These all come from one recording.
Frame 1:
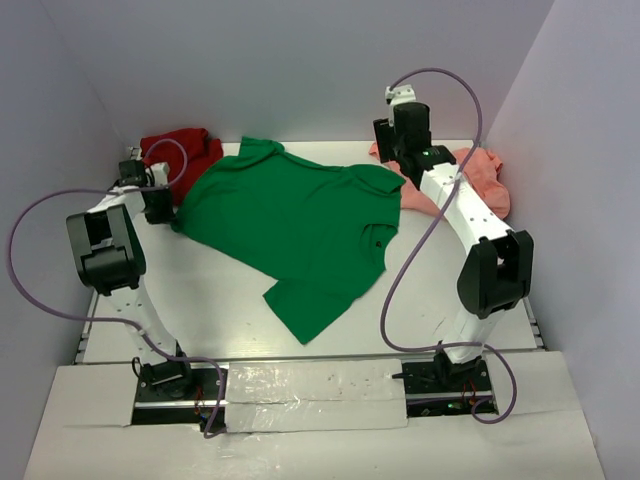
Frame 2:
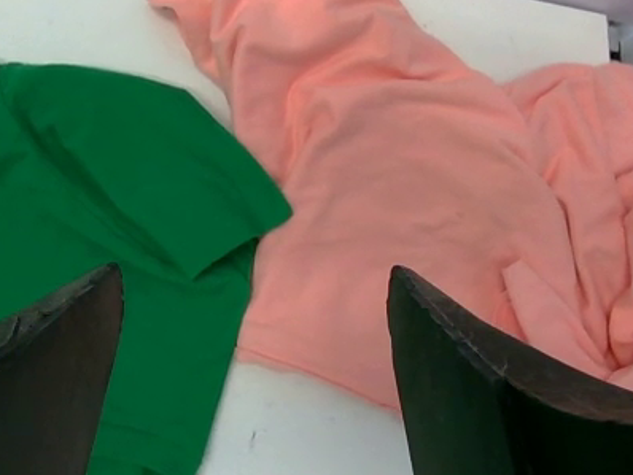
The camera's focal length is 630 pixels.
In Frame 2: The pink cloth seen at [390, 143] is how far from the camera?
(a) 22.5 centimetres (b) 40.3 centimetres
b
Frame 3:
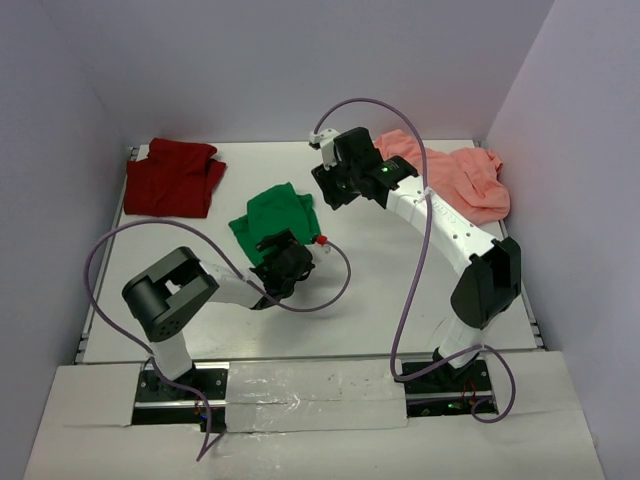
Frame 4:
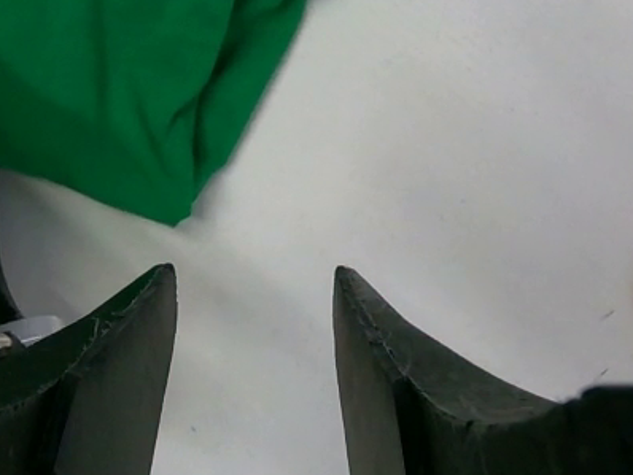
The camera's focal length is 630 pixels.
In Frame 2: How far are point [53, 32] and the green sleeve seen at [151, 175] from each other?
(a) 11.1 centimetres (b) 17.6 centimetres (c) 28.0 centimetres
a
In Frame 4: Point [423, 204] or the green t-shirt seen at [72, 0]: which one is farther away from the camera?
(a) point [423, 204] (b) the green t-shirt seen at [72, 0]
a
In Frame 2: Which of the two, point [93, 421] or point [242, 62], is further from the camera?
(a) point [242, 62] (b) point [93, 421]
a
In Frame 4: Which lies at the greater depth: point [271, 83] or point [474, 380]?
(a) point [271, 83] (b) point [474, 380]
a
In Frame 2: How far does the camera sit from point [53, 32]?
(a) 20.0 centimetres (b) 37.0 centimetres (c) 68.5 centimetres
b
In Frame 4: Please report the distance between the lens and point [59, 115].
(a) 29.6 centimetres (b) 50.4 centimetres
a
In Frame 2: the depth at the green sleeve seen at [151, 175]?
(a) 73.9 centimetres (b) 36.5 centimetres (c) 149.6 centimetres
b
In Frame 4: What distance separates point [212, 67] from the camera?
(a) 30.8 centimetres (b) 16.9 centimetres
a
